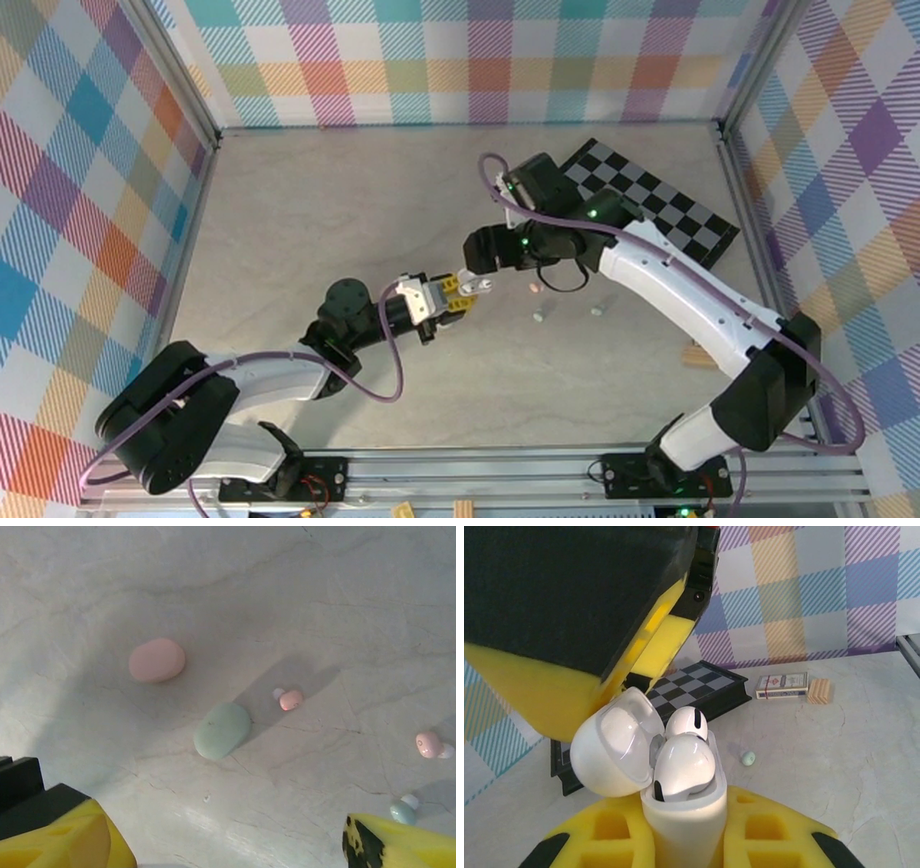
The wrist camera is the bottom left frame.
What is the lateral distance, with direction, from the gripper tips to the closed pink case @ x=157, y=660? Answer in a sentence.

I need to move sideways to line up with the closed pink case @ x=157, y=660, and the move is 6.8 cm to the left.

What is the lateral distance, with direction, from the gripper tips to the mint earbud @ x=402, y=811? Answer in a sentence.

I need to move sideways to line up with the mint earbud @ x=402, y=811, and the move is 14.6 cm to the right.

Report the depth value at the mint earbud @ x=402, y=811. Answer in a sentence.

In this image, the depth of the mint earbud @ x=402, y=811 is roughly 25.1 cm.

